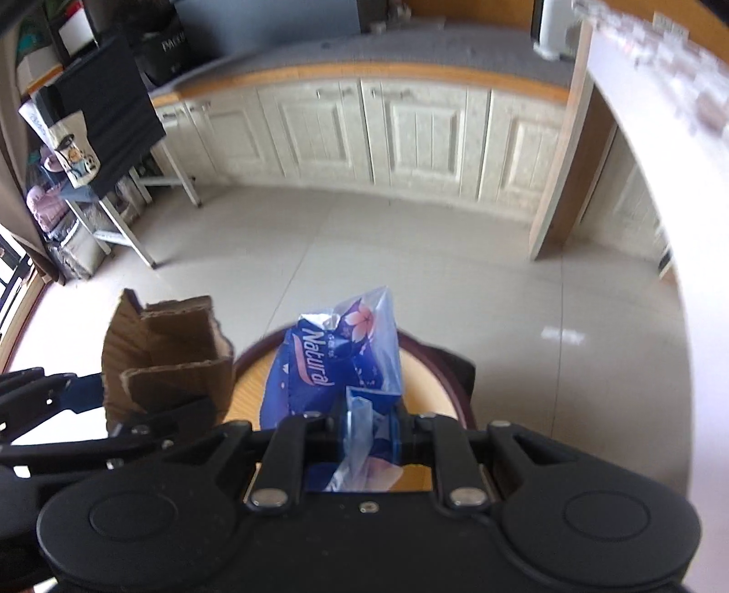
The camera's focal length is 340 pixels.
Operator: Seen from the camera, which is farther off, the spot at column 517, row 106 or the spot at column 603, row 339?
Robot: the spot at column 603, row 339
Operator: Estimate how far from the lens the spot at column 196, row 332 is. Use centimeters.
Robot: 16.3 centimetres
Operator: camera-to-spot at column 401, row 179 minus camera-to-spot at column 453, row 346? Use centimeters.
Robot: 20.7 centimetres
